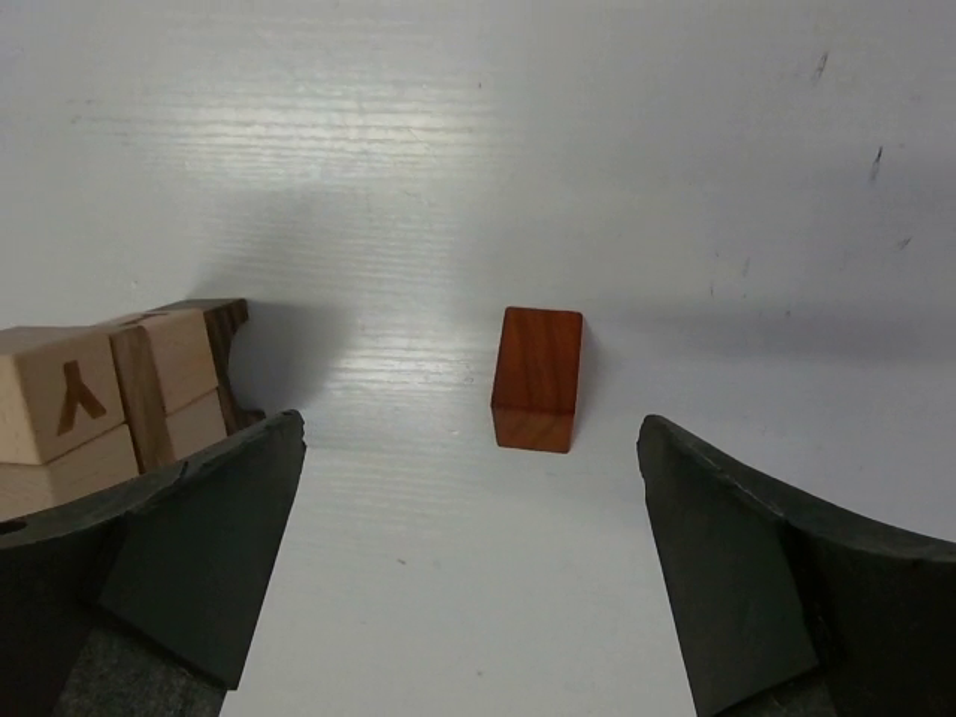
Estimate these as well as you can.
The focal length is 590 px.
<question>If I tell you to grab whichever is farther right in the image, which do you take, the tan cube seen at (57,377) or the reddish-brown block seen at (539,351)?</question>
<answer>the reddish-brown block</answer>
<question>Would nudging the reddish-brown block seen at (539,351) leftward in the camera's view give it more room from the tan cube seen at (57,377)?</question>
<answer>no</answer>
